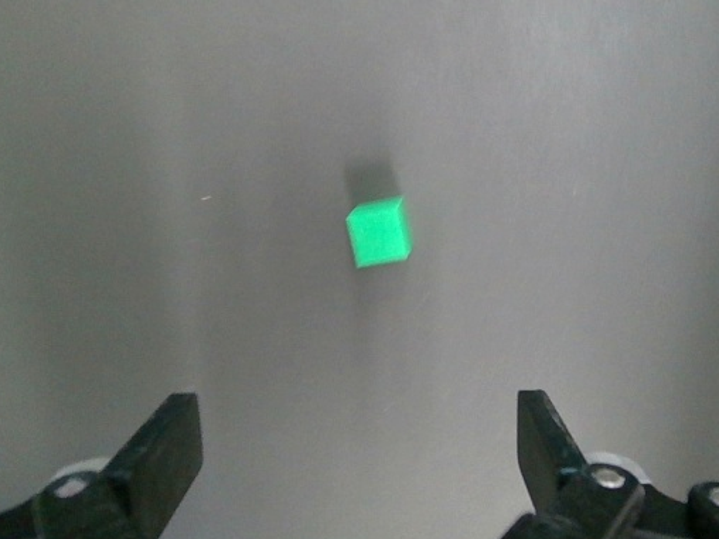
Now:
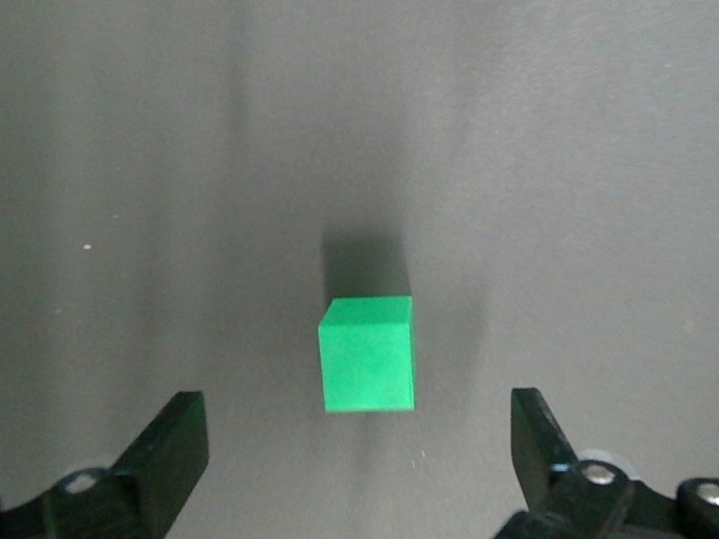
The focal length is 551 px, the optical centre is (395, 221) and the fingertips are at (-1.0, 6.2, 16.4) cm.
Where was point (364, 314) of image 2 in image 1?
[376, 208]
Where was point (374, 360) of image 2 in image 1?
[385, 234]
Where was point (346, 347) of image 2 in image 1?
[366, 228]
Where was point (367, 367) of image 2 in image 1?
[380, 238]
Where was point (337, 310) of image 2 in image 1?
[359, 210]
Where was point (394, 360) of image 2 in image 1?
[397, 232]
